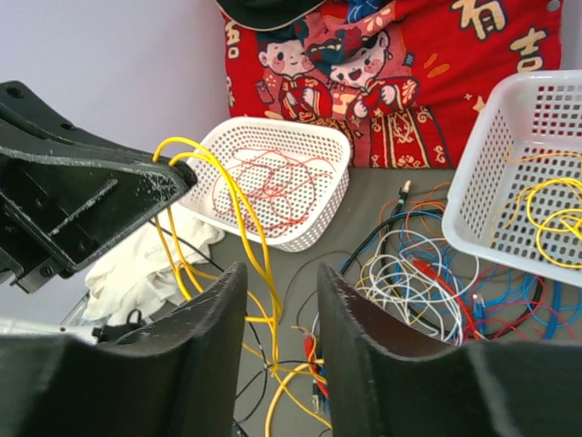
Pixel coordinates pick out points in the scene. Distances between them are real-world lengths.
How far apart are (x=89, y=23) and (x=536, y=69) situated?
711mm

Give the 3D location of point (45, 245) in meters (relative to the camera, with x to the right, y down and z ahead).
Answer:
(-0.128, 0.012, 0.184)

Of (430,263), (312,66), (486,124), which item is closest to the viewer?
(486,124)

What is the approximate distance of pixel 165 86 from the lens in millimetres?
749

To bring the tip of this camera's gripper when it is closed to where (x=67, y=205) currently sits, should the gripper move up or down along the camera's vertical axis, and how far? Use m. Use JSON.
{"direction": "up", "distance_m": 0.029}

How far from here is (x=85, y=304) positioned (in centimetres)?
78.8

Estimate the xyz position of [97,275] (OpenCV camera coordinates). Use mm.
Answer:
(-418, 117, 767)

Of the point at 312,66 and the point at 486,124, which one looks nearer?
the point at 486,124

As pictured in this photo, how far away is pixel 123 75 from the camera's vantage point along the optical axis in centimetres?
68.3

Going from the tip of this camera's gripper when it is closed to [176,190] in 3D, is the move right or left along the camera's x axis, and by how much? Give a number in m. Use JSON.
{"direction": "left", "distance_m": 0.050}

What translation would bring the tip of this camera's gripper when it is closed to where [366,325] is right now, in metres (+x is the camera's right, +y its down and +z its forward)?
(0.021, 0.004, -0.066)

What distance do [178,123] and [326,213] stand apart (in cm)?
43.0

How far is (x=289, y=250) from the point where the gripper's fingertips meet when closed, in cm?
46.8

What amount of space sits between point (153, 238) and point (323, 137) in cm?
40.2

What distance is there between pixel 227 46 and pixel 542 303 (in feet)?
2.347

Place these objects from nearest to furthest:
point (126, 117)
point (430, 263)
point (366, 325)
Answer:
point (366, 325) → point (430, 263) → point (126, 117)

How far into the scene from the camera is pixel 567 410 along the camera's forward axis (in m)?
0.030

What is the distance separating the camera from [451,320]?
1.535 ft

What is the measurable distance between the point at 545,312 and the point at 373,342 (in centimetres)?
47.4

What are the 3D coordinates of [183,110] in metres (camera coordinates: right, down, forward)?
(-0.242, -0.250, 0.800)

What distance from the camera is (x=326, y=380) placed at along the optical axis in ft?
0.310

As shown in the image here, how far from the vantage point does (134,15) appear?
657 millimetres

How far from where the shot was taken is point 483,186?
0.479 metres

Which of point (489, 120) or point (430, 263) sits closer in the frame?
point (489, 120)

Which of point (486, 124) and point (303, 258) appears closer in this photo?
point (486, 124)

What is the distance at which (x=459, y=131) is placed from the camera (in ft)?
1.731

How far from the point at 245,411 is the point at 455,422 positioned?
56.4cm
